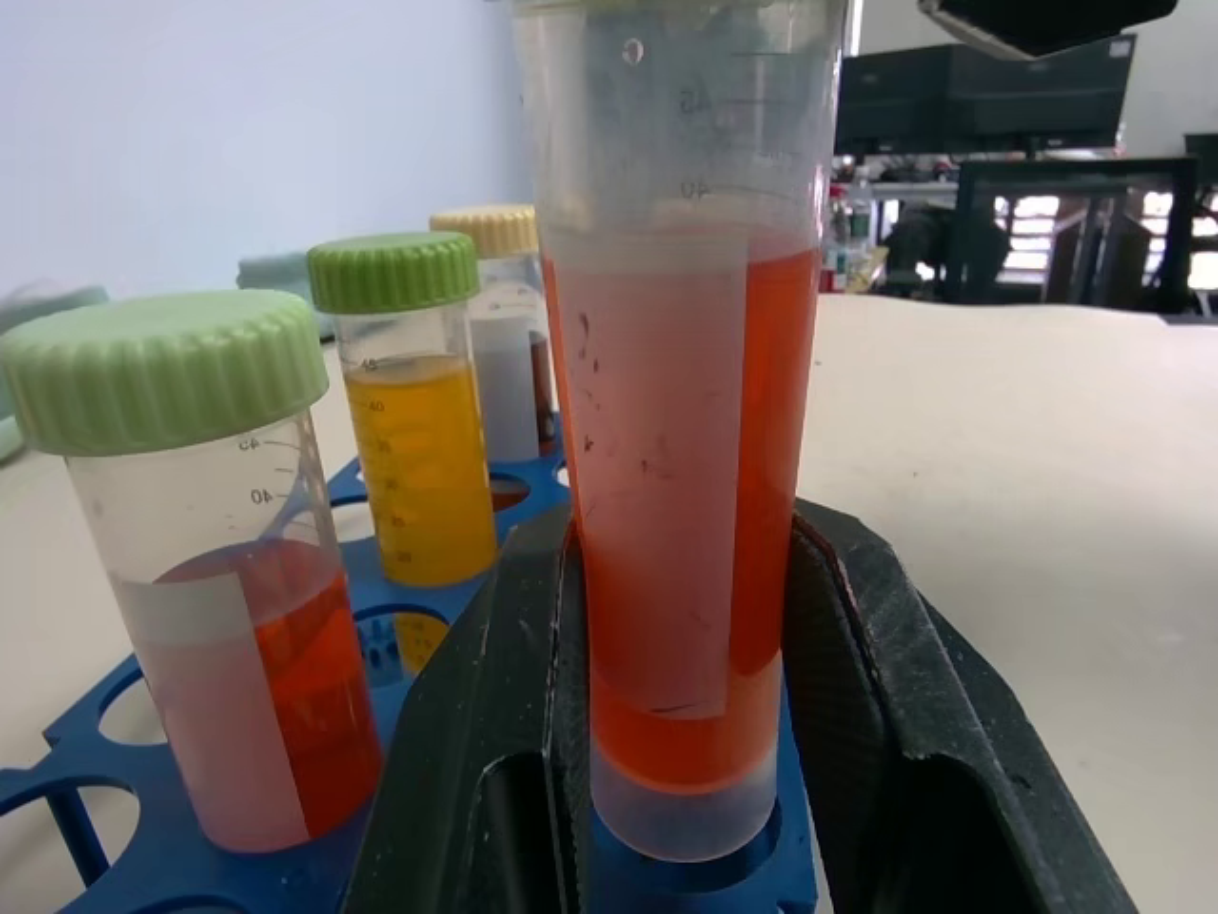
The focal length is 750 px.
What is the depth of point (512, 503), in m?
0.219
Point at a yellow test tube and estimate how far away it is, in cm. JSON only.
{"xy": [394, 294], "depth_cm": 14.4}
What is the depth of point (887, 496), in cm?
29.7
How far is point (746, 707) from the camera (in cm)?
9.1
